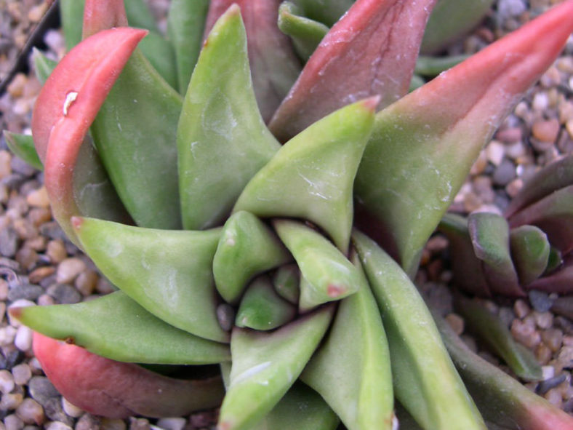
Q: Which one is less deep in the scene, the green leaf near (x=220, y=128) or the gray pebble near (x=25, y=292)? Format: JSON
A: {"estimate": "green leaf"}
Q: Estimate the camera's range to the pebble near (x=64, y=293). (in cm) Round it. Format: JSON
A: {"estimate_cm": 14}
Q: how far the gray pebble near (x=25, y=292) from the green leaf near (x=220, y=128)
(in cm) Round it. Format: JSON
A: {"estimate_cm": 5}
